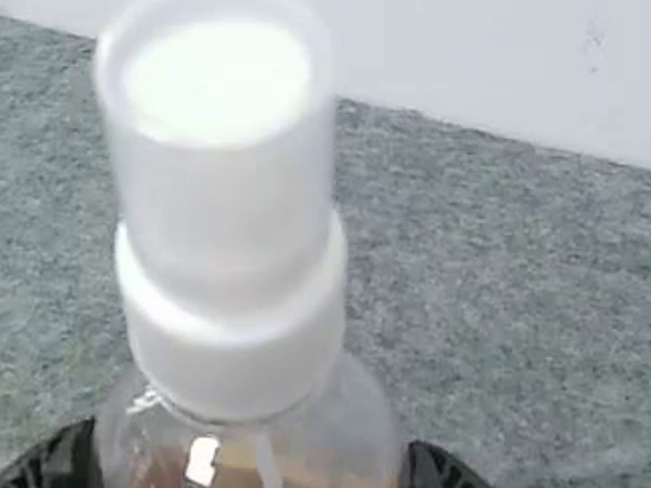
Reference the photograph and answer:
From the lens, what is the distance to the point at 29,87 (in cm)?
33.7

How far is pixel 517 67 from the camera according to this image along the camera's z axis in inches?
11.99

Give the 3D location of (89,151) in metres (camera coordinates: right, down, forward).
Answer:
(-0.081, -0.032, 0.307)

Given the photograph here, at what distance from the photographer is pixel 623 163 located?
0.308m

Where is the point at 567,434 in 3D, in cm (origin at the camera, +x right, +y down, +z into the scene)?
(5.8, 4.6, 22.0)

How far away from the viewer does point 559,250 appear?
0.268 m

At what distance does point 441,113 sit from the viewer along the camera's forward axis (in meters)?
0.323

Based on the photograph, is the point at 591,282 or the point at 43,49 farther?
the point at 43,49

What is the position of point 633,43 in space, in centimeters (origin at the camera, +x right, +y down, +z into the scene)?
(9.3, -6.0, 28.3)

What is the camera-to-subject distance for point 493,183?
29.1 centimetres

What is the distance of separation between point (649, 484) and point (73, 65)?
0.255 meters

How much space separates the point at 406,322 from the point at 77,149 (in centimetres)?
13.5

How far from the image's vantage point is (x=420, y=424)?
22.1cm

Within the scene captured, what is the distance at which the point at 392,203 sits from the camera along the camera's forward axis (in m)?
0.284

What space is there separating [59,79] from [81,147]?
1.87 inches

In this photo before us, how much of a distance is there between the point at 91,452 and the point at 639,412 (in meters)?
0.152

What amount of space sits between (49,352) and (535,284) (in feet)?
0.445

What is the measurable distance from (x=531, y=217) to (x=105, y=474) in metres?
0.191

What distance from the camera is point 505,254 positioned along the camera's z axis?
0.874 feet
